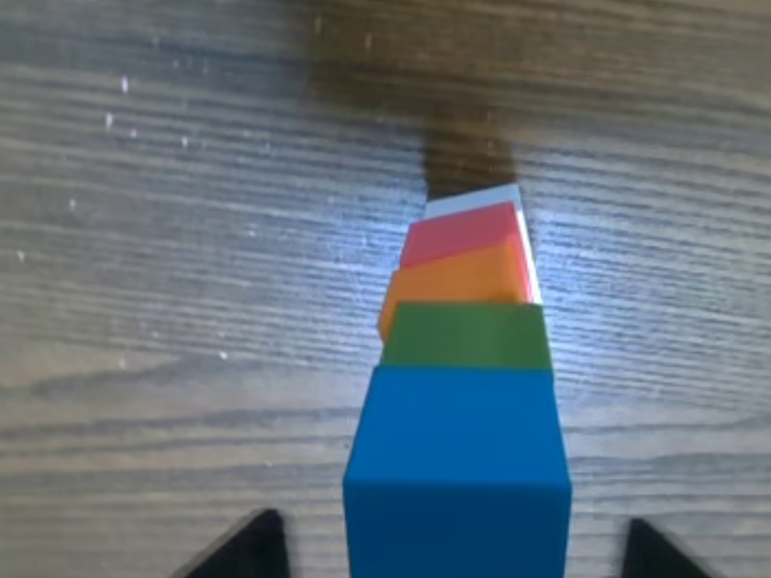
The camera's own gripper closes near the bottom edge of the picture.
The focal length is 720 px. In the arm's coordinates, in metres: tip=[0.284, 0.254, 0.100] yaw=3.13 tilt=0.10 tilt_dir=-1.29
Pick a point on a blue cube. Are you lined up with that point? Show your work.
Blue cube: pixel (460, 471)
Spot straight below the gripper: (451, 553)
Offset right in the picture ~ 0.002 m
Offset up in the picture ~ 0.021 m
Picture right, in the arm's axes = (cos(yaw), sin(yaw)) = (cos(3.13), sin(3.13)) = (-1.000, 0.012)
Picture up, in the arm's axes = (-sin(yaw), cos(yaw)) = (-0.012, -1.000)
Move = offset right * picture right + offset up * picture up = 0.002 * (-1.000, 0.012) + 0.021 * (-0.012, -1.000) = (-0.002, -0.021) m
New position = tip + move = (0.284, 0.254) + (-0.002, -0.021) = (0.282, 0.233) m
Length of the move = sqrt((-0.002)**2 + (-0.021)**2) = 0.021 m
Lined up (within 0.02 m)? 0.021 >= 0.02, so no
